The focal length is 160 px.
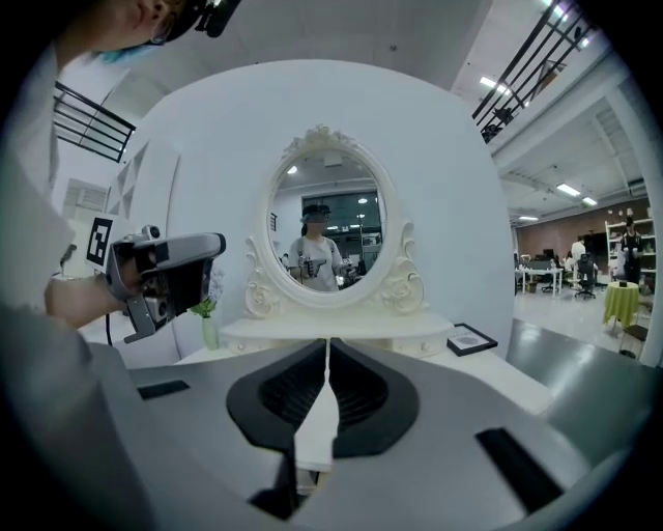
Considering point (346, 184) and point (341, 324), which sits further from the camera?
point (346, 184)

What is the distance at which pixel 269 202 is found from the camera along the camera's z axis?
1.887ft

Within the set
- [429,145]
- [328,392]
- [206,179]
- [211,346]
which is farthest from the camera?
[206,179]

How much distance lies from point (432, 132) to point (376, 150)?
0.318 m

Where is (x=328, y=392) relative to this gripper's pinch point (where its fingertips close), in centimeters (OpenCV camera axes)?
(-0.6, 24.1, 18.8)

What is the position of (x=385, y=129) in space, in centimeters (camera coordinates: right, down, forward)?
(21.7, -56.5, 52.5)

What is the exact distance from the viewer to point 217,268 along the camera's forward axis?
1.631ft

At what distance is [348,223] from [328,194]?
5.63 inches

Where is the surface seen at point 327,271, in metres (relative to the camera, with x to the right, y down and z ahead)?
(-0.025, 0.032, 0.585)

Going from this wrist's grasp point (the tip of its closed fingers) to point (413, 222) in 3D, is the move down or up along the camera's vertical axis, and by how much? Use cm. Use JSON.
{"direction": "up", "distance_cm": 19.6}

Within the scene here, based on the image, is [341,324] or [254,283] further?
[254,283]

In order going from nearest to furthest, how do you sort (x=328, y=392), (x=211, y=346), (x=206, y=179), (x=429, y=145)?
(x=328, y=392)
(x=211, y=346)
(x=429, y=145)
(x=206, y=179)

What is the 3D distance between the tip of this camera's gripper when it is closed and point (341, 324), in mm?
407

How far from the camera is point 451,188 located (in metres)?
0.509

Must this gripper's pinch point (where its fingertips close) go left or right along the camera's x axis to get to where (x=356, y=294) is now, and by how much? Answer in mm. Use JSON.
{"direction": "right", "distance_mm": 82}

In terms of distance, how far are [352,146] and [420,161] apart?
0.275 m

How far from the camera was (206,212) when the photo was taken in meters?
0.609

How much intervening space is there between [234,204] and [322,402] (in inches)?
29.82

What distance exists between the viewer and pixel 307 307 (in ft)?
1.767

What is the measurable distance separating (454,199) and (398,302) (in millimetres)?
464

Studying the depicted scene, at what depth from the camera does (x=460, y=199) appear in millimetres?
507

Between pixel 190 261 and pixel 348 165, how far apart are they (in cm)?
62.9

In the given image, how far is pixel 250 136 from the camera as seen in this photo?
59.3 cm

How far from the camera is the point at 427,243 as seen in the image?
50.9 centimetres

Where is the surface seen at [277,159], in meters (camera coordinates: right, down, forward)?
(-0.241, -0.434, 0.564)

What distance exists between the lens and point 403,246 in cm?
50.0

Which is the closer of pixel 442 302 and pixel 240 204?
pixel 442 302
